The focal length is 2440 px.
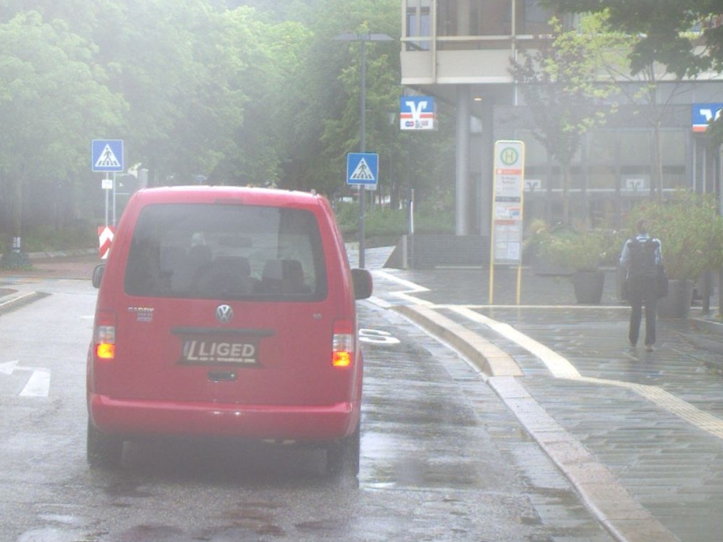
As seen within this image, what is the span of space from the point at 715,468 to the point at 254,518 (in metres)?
3.47

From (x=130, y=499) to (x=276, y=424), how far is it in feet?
3.14

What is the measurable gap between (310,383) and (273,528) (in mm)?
877

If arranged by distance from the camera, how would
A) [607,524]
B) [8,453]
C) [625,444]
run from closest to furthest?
1. [607,524]
2. [8,453]
3. [625,444]

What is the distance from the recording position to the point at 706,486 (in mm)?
15155

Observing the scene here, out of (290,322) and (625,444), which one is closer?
(290,322)

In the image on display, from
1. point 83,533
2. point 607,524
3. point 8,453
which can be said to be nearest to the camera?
point 83,533

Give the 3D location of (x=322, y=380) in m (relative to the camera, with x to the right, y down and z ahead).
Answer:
(-0.23, 0.64, 14.43)

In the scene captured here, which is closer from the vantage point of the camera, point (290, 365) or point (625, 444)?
point (290, 365)

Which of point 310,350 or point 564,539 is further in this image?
point 310,350

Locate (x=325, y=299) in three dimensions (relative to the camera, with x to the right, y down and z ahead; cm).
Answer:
(-22, 17, 1451)

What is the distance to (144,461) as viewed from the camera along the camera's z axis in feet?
47.4

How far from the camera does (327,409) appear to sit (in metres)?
14.4

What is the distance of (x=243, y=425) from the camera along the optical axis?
46.9ft

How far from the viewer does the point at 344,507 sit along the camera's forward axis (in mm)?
14086

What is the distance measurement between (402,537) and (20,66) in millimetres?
46496

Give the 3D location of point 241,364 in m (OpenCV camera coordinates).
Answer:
(-0.71, 0.55, 14.38)

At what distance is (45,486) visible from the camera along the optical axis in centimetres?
1455

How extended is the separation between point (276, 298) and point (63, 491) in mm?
1685

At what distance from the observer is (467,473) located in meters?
14.3

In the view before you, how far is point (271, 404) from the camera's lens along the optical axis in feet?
47.4

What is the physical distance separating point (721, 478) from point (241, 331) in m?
3.17

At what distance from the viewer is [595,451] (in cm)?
1756
